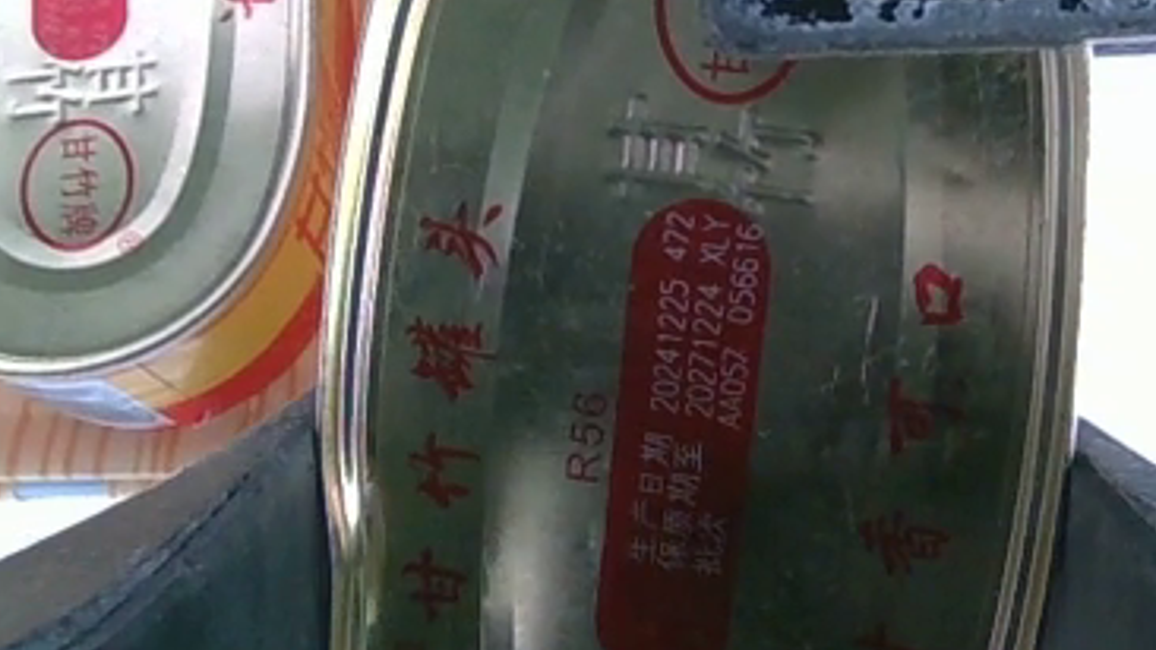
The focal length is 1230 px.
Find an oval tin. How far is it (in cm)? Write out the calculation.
Position in the image: (699, 408)
Opposite edges: (329, 322), (1070, 355)
Span in the image = √((1070 - 329)² + (355 - 322)²) = 742 px
True span ≈ 7.5 cm
Distance = focal length × true span / span in the image = 1230 × 7.5 / 742 = 12.4 cm
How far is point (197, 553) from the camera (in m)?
0.095
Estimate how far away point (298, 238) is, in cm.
17.8
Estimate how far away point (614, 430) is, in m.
0.130
